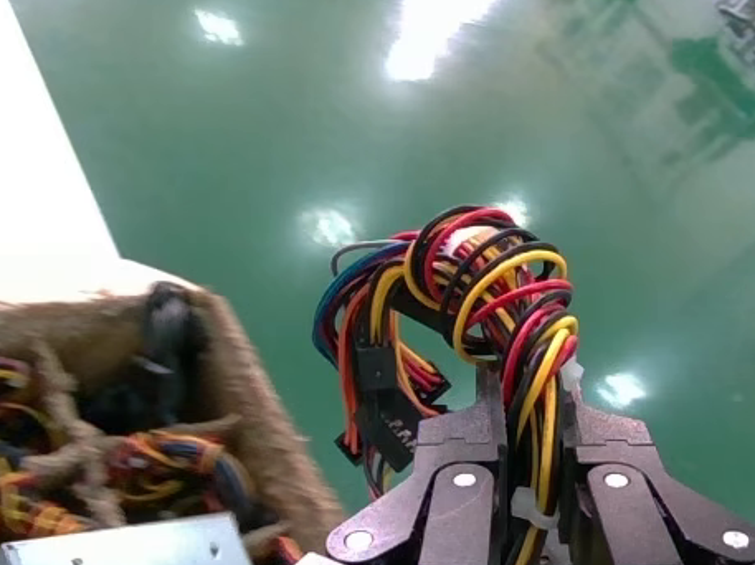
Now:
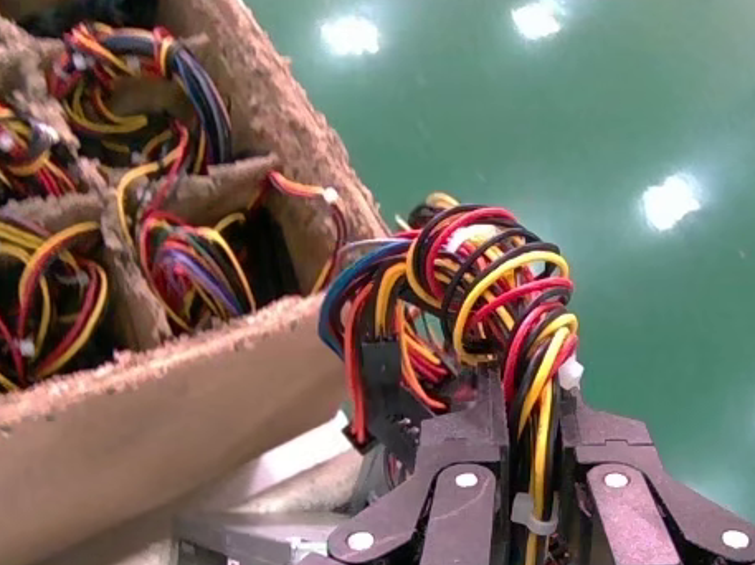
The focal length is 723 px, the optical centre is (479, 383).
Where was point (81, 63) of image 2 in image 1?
[138, 464]
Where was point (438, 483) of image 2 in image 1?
on the gripper
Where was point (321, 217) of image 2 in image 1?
out of view
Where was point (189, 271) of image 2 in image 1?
out of view
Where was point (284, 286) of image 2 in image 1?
out of view
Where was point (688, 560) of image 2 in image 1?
on the gripper
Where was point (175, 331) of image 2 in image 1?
out of view
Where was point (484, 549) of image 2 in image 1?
on the gripper
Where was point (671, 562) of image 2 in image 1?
on the gripper
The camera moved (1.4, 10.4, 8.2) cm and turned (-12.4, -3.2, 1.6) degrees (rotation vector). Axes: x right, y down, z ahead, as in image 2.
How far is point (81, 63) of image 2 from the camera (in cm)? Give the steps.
Same point in image 1: (138, 464)
Lens distortion: small
Corrected for the turn = (138, 464) rotated by (12.4, 3.2, -1.6) degrees = (187, 316)
Shift in y = 316 - 63 = 253 px
Pixels from centre = 316 - 383 = -67 px
Depth = (focal length * move down - pixels from centre * move ahead) / shift = (723 * 10.4 - (-67) * 8.2) / 253 = (7519.2 - (-549.4)) / 253 = 8068.6 / 253 = 31.9 cm
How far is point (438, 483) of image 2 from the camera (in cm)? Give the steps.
Same point in image 1: it moves with the camera, so can't triangulate
Depth by eye ~ 11.2 cm
